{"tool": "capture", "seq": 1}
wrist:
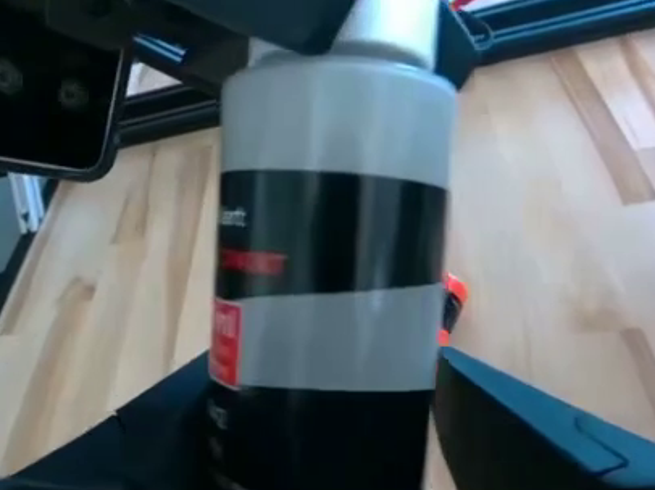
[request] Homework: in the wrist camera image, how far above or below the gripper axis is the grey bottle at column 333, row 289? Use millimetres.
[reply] up by 30 millimeters
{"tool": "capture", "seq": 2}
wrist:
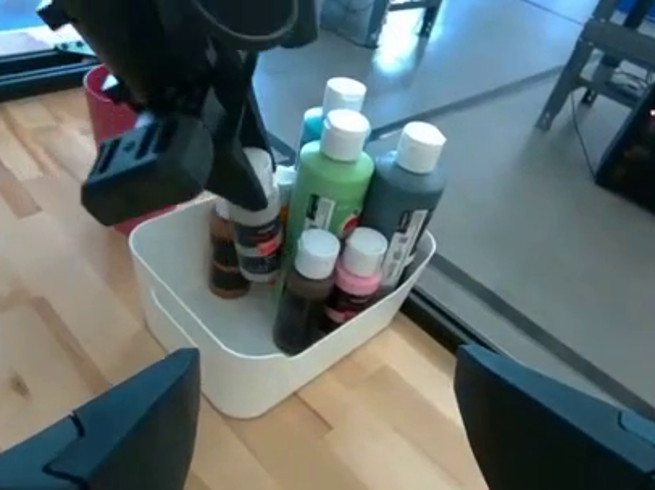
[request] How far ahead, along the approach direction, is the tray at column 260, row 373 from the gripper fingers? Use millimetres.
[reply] about 175 millimeters
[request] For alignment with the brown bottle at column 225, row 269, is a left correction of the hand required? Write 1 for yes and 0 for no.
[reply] 1
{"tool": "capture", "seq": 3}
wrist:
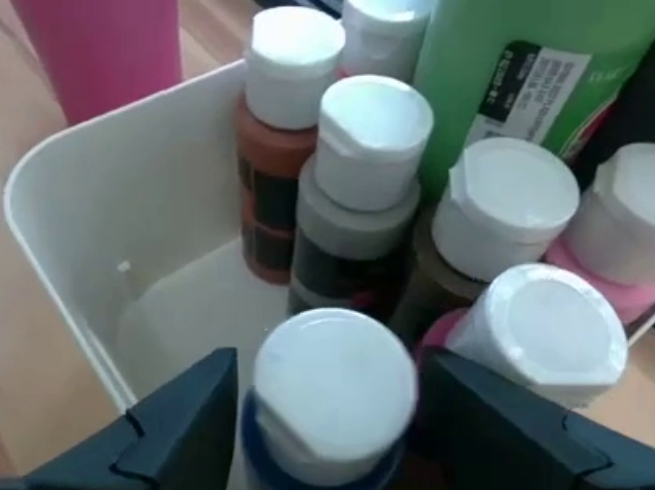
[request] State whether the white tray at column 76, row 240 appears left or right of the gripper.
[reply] left
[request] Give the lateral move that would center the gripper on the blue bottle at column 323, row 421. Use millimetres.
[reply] left by 5 millimeters
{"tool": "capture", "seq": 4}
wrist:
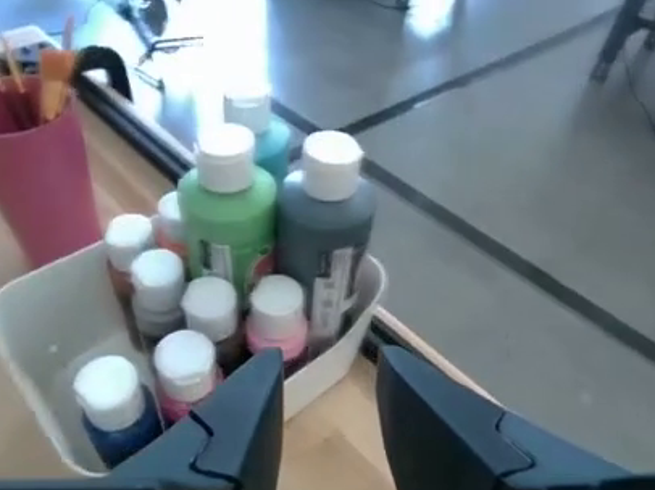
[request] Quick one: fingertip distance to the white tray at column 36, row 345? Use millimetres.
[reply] about 267 millimeters
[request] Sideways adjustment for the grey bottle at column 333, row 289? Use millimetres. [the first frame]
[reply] left by 5 millimeters
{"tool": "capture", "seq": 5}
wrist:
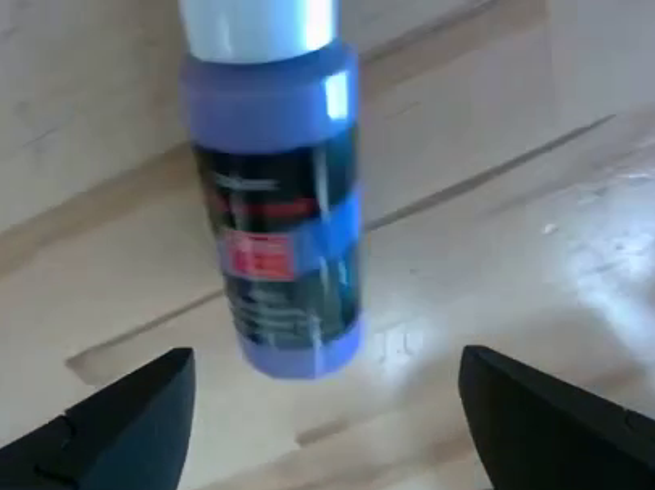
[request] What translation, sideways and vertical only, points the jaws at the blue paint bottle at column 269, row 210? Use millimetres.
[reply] left by 14 millimeters and up by 33 millimeters
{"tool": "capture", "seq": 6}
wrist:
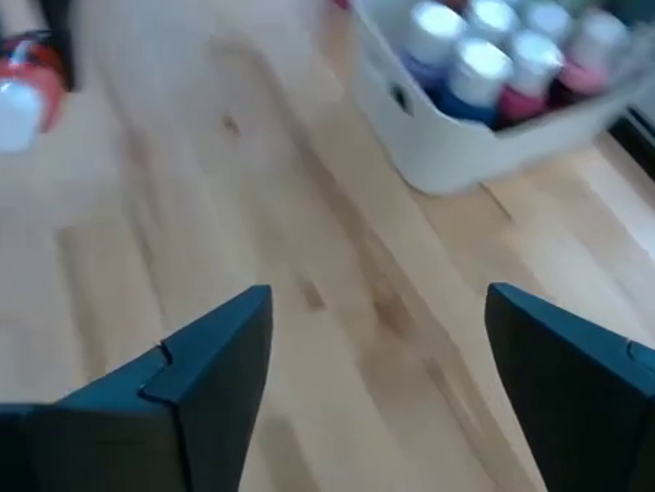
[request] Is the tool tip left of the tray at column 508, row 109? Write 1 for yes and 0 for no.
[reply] 1
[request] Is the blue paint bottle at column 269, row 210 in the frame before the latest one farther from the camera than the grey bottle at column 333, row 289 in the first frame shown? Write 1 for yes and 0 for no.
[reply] 1
